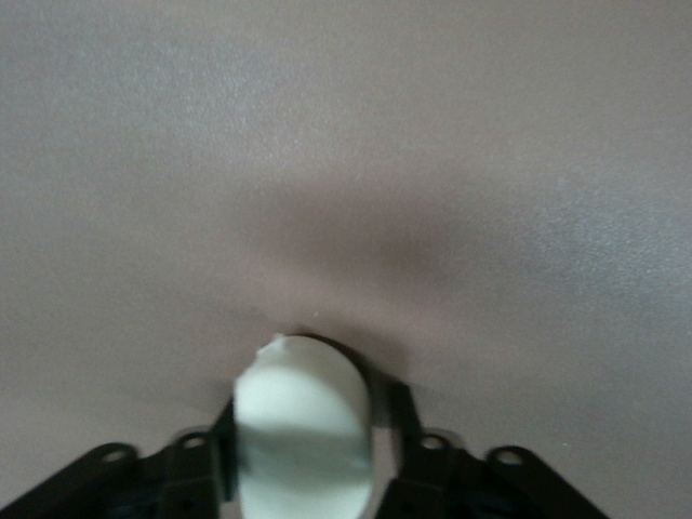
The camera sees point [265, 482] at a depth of 5 inches.
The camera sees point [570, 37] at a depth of 5 inches.
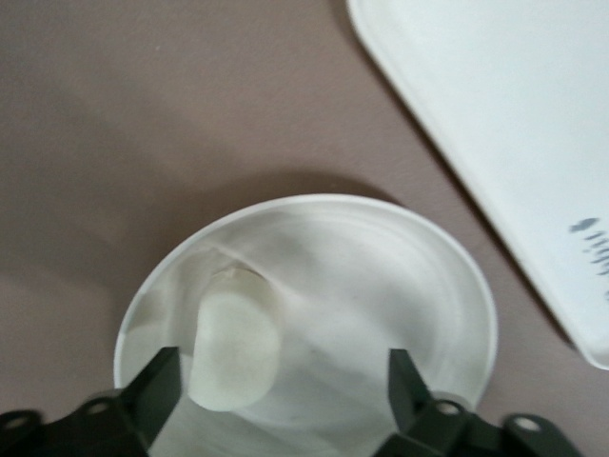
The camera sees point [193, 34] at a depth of 6 inches.
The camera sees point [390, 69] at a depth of 7 inches.
